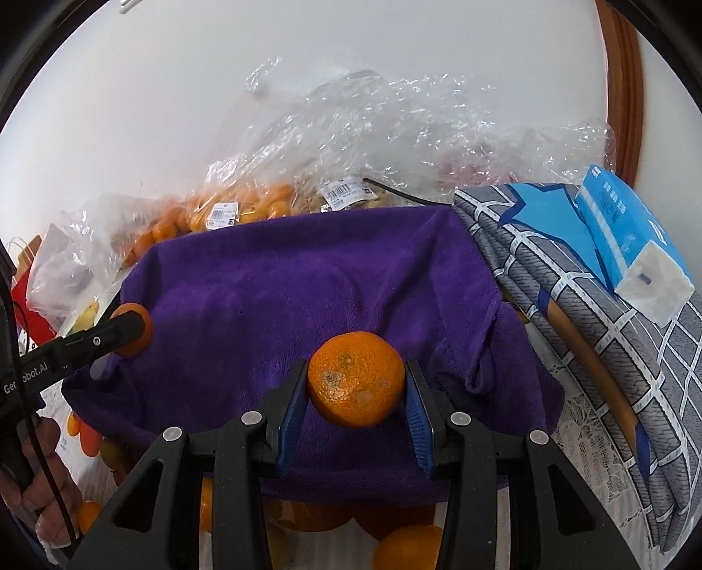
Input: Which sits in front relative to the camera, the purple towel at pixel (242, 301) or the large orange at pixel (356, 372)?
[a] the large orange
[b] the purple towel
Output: a
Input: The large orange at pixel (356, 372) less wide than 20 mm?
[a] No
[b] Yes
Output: a
